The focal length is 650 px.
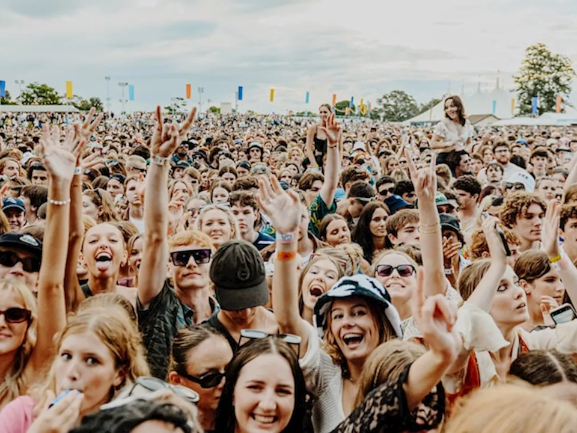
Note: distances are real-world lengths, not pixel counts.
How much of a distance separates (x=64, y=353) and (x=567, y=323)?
244cm

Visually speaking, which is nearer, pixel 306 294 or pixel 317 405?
pixel 317 405

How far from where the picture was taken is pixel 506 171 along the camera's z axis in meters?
9.50

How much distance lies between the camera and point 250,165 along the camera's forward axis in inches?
447

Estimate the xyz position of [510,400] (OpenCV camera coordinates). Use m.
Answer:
(0.50, 0.41, 1.48)

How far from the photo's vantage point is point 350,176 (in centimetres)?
817

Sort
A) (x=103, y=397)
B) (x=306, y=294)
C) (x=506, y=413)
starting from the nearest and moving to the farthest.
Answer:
(x=506, y=413) < (x=103, y=397) < (x=306, y=294)

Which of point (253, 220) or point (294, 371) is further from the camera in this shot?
point (253, 220)

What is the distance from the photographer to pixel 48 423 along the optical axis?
75.0 inches

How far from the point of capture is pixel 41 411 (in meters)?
2.22

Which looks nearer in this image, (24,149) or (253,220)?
(253,220)

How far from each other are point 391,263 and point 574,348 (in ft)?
3.54

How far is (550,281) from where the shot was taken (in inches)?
159

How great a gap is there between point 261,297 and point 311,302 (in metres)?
0.65

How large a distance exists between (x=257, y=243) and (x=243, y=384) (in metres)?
3.21

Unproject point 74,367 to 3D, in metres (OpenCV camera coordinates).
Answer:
(-0.82, 0.58, 2.48)

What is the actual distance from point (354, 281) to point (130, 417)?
4.71ft

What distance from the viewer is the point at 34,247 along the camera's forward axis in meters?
3.39

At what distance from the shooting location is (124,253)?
3950 mm

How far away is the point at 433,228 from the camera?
3393 millimetres

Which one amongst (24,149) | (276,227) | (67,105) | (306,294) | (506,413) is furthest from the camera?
(67,105)

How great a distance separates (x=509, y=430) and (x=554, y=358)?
1.60 metres

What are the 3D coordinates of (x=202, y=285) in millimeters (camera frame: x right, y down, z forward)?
(-486, 390, 3705)
